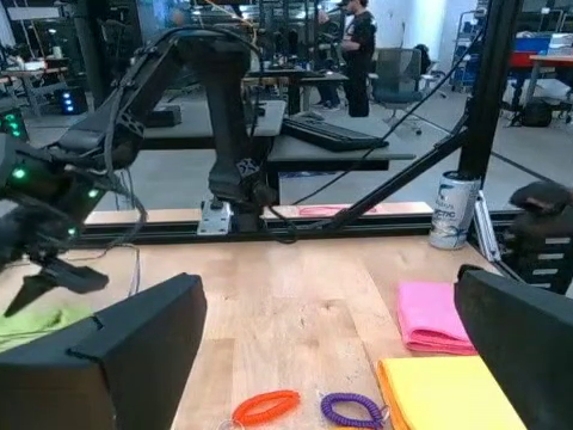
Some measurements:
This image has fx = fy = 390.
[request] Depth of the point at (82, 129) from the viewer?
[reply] The camera is 17 in from the point at (82, 129).
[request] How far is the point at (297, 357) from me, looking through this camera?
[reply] Close to 18 in.
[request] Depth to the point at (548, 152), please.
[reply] Around 128 in.
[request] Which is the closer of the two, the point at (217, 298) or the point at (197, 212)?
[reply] The point at (217, 298) is in front.
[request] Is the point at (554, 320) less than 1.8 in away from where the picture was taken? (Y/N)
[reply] N
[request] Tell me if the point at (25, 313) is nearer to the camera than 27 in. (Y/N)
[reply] Y
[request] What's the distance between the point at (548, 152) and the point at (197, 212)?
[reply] That's roughly 136 in.
